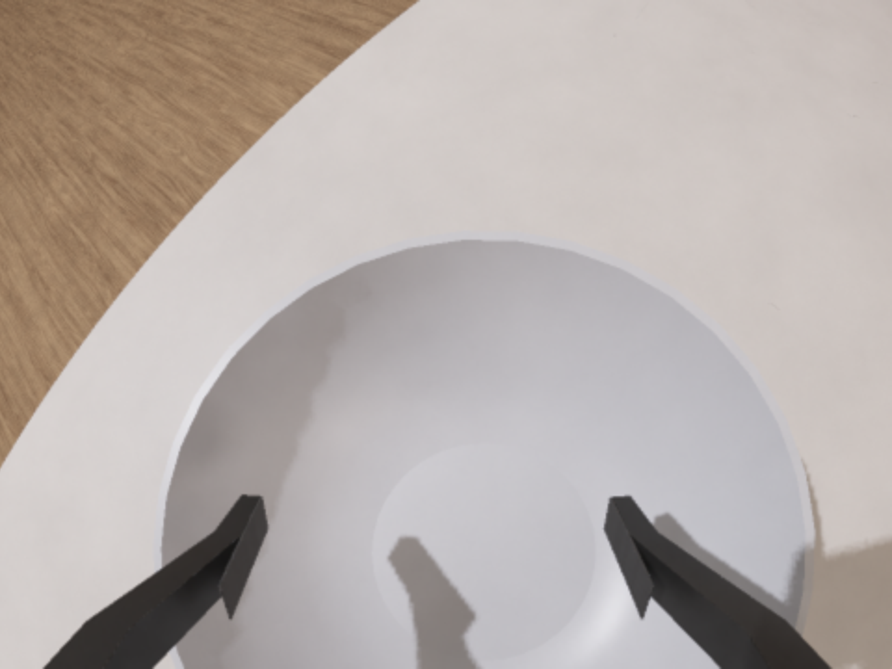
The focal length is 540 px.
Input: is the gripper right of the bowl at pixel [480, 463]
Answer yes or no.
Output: No.
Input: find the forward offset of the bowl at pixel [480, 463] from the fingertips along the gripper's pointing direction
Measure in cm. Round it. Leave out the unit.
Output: 5
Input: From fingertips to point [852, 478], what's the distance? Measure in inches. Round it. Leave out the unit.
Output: 6
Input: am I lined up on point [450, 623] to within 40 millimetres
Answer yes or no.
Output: No.
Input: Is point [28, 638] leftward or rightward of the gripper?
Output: left
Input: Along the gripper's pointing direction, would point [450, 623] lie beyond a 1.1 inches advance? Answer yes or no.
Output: No.
